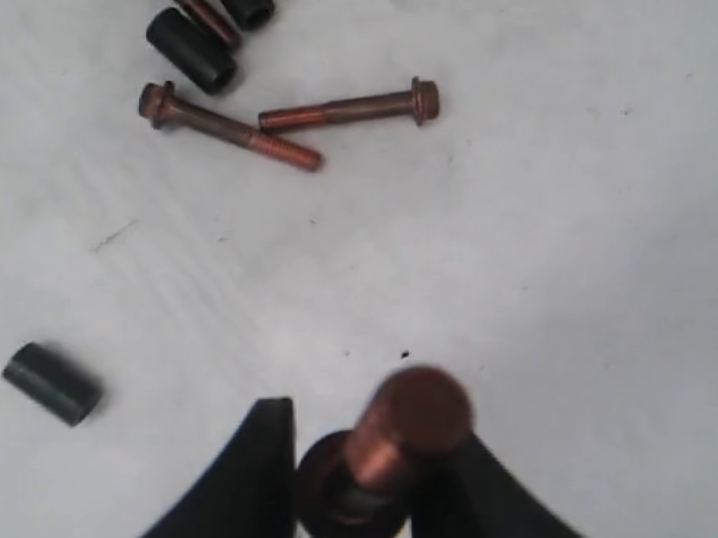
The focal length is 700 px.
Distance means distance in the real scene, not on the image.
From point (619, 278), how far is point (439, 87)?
4.34 inches

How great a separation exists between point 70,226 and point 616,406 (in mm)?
235

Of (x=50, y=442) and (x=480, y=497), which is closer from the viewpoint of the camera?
(x=480, y=497)

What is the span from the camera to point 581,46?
30.3 cm

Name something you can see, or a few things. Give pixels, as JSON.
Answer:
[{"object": "copper bolt", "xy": [386, 462]}]

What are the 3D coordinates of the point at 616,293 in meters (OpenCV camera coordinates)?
(0.107, 0.010, 0.296)

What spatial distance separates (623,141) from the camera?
301mm

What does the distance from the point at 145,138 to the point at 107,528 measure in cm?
15.7

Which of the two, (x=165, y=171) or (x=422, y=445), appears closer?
(x=422, y=445)

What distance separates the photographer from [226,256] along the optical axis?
0.937 feet

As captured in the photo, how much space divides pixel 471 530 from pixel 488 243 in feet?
0.734

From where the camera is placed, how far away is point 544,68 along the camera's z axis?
11.84 inches

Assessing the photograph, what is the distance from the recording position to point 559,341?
29.4 centimetres

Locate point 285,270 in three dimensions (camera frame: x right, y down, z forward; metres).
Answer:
(-0.030, 0.001, 0.287)

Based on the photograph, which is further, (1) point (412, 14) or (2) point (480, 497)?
(1) point (412, 14)

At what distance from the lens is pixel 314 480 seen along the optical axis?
0.355 ft

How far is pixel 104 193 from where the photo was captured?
283mm

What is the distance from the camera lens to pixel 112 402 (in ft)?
0.919
